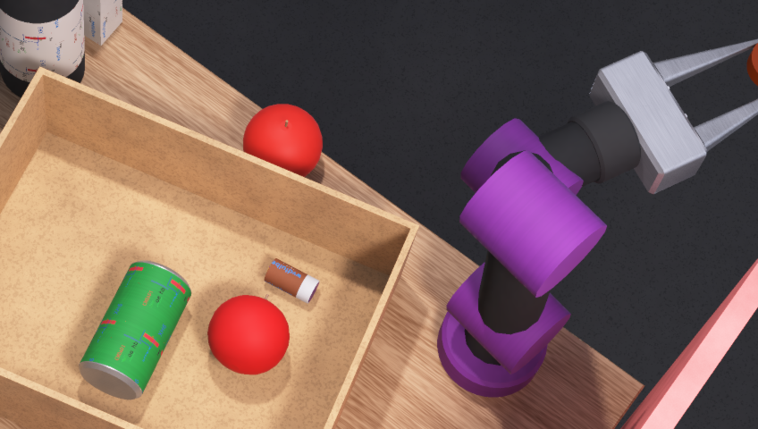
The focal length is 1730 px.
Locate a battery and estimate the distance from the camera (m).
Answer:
(291, 281), 1.719 m

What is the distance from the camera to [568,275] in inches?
110.27

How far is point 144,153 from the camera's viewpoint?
1.74 meters

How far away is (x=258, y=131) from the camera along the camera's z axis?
1.74 metres

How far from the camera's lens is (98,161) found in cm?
177.5

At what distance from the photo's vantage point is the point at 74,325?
169.3 cm

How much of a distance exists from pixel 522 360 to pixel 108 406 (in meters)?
0.40

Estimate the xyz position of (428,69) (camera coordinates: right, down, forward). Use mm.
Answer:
(84, -247, 2935)

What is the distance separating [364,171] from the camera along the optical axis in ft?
9.29

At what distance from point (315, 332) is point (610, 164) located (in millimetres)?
336

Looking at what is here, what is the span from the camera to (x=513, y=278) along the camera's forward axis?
1453 millimetres

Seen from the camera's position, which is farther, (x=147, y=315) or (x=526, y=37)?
(x=526, y=37)

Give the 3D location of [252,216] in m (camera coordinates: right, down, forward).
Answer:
(-0.129, 0.002, 1.767)

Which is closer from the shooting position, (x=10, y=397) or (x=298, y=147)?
(x=10, y=397)

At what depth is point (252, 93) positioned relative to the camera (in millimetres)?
2868

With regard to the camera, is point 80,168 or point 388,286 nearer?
point 388,286

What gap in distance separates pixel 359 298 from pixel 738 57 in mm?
1485

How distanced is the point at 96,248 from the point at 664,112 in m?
0.58
